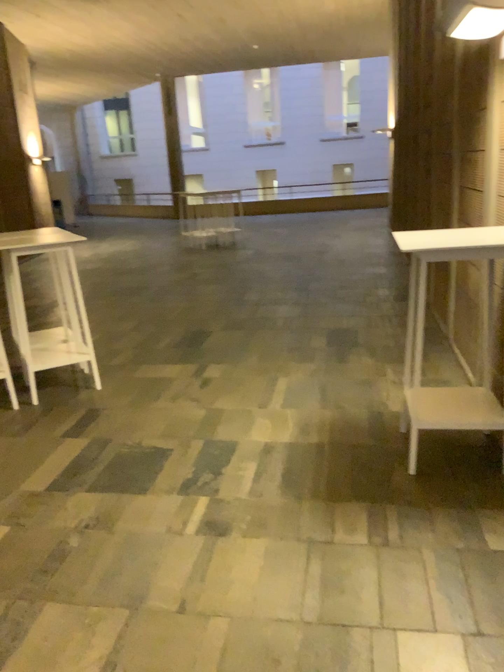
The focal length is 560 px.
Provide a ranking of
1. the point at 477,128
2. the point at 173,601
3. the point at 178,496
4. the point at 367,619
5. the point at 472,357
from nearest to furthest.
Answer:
the point at 367,619
the point at 173,601
the point at 178,496
the point at 477,128
the point at 472,357

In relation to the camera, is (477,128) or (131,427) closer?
(477,128)

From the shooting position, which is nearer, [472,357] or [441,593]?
[441,593]

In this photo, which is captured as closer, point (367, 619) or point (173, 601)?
point (367, 619)

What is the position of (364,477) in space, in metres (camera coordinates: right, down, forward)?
(0.59, 0.77, 2.89)

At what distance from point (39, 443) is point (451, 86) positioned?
13.2 feet

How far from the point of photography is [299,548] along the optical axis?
2.39 m

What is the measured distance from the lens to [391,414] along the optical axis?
361 centimetres

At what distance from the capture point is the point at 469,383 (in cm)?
370

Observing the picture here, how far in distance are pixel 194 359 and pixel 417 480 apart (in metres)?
2.47

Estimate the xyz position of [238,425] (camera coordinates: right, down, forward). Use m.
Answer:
(-0.08, 0.62, 3.59)

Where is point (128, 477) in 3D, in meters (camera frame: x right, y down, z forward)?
(-0.66, 0.81, 3.05)

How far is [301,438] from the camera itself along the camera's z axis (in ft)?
11.1

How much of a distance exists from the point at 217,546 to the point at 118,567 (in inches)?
16.8

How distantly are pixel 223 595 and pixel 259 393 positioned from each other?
78.4 inches

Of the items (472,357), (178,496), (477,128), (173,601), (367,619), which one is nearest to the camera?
(367,619)

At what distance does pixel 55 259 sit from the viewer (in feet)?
13.5

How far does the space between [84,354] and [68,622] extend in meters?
2.50

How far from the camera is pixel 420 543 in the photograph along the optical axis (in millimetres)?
2379

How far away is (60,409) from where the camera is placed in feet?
13.1

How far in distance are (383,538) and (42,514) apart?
1.63 metres

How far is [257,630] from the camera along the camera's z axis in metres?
1.99

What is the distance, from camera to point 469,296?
11.9ft
